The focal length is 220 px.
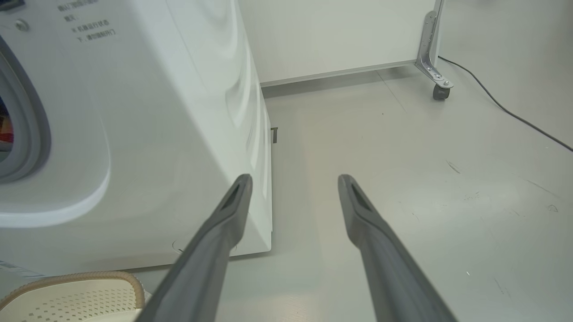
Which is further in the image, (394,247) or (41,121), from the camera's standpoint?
(41,121)

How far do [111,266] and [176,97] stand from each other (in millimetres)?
423

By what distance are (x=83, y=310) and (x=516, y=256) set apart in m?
0.780

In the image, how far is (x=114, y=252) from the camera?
365mm

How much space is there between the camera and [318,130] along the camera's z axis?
0.686 metres

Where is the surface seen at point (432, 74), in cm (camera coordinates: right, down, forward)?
(48.2, -27.9, 71.3)

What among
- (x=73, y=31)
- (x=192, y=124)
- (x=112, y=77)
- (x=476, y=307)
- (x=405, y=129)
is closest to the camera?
(x=73, y=31)

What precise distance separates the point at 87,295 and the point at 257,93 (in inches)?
19.75

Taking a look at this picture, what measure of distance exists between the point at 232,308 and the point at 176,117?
1.155 feet

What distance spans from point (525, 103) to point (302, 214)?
777mm

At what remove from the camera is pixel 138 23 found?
13.7 centimetres

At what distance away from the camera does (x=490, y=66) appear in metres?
0.805

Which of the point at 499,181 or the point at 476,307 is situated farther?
the point at 499,181

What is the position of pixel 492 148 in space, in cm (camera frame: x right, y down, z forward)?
(52.9, -2.8, 54.8)

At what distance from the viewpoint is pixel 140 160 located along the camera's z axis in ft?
0.726

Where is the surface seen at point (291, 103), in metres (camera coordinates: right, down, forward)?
(0.020, -0.204, 0.811)

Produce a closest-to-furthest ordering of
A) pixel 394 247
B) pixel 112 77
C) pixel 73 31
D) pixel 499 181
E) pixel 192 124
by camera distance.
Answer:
pixel 394 247 → pixel 73 31 → pixel 112 77 → pixel 192 124 → pixel 499 181

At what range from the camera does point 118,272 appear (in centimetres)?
30.8

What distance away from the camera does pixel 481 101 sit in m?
0.679

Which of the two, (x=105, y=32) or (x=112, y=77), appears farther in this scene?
(x=112, y=77)

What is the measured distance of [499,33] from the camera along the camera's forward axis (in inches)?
38.97

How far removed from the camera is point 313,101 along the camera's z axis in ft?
2.640

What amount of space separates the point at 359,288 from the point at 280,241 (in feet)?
0.555
